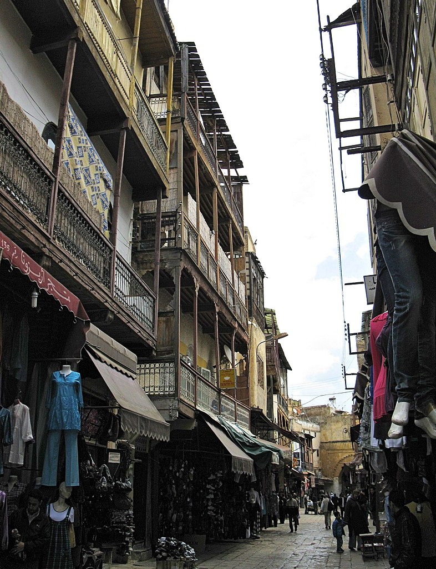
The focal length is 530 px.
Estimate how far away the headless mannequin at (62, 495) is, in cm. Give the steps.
Endpoints: (65, 483), (55, 510)
Physical size: about 34.2 cm
Size in the image = sqrt((65 - 55)^2 + (510 - 483)^2) = 29 px
Depth = focal length * physical size / size in the image = 530 * 34.2 / 29 = 625.0 cm
